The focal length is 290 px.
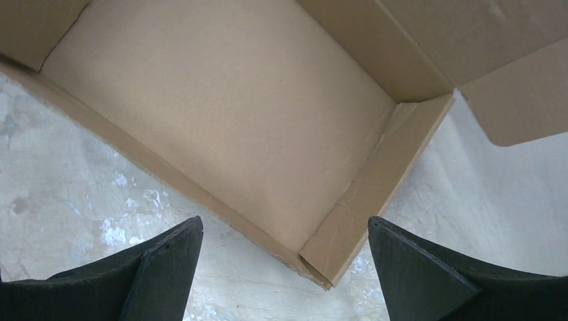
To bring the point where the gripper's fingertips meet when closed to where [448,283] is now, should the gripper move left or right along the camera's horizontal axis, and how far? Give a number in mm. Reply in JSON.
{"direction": "right", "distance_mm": 43}

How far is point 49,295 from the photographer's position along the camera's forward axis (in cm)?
5.3

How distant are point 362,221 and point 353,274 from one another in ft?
0.232

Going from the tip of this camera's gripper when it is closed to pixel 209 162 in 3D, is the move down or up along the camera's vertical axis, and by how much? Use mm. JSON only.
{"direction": "up", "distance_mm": 28}

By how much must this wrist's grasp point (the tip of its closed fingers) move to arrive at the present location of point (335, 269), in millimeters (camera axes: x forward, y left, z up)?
(61, -35, -50)

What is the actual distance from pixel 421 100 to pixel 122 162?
0.904 feet

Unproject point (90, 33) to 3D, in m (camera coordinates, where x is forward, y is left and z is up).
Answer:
(0.240, 0.167, 0.110)

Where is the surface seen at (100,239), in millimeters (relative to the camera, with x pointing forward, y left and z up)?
(243, 159, -63)

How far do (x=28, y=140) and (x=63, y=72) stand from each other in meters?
0.068

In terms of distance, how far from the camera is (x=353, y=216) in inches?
9.39

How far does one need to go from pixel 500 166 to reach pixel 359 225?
19.1 cm

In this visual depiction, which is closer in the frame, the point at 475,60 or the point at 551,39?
the point at 551,39

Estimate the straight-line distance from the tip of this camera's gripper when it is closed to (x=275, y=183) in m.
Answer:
0.119

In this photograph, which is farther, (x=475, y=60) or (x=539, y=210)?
(x=539, y=210)

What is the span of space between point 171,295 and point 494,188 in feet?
1.053

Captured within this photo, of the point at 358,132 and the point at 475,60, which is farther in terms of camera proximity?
the point at 358,132

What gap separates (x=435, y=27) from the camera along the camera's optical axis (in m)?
0.206

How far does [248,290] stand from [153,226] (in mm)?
99

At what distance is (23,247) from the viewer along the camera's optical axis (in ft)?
0.769

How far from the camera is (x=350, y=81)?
0.289 m

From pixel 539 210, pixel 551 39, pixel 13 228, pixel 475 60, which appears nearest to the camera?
pixel 551 39

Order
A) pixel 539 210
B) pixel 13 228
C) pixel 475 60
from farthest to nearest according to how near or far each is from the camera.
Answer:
pixel 539 210, pixel 13 228, pixel 475 60

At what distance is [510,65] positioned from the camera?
0.635 feet

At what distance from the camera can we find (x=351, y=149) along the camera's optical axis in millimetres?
281

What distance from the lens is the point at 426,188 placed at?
288 mm

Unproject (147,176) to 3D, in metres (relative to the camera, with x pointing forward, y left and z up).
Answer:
(0.255, 0.125, -0.011)

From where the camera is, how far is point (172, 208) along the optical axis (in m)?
0.254
